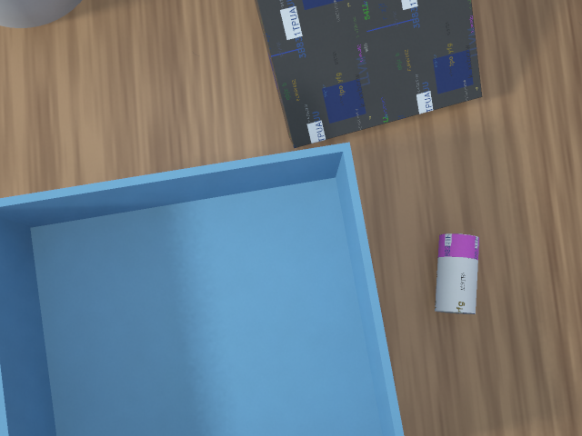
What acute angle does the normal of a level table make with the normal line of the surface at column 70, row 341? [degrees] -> 0
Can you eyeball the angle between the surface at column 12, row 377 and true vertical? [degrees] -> 0
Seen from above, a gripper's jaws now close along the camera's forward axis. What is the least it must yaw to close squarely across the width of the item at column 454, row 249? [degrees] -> 85
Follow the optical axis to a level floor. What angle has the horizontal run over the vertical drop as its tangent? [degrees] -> 8
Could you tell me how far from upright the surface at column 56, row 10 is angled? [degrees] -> 11
